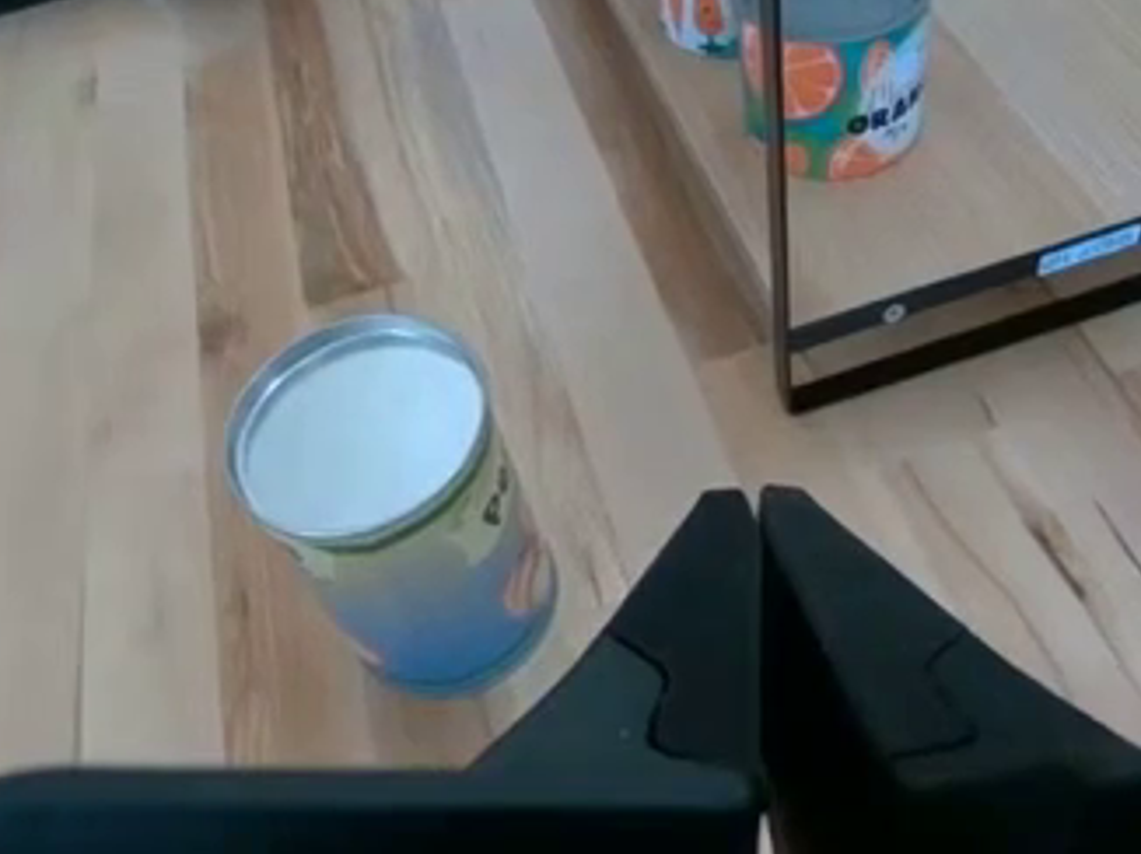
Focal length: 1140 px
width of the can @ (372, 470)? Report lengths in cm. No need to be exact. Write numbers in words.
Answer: six centimetres
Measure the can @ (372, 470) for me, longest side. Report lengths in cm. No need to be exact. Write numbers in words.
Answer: eleven centimetres
